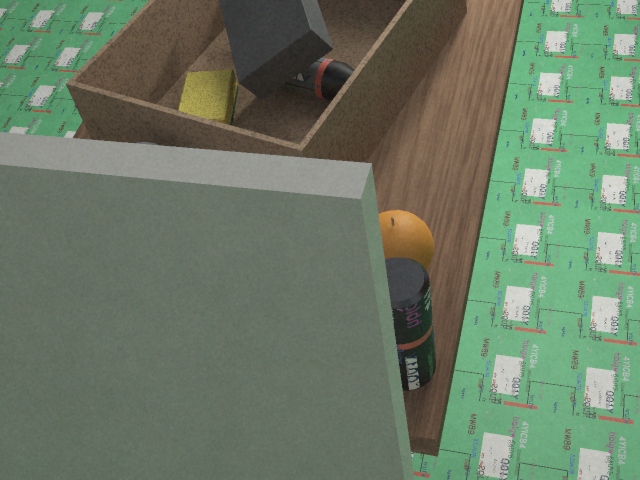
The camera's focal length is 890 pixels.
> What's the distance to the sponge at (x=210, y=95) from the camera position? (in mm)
Its depth is about 1057 mm.
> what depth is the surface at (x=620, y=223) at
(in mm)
Its depth is about 1796 mm.
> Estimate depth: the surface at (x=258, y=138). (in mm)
It's 868 mm away.
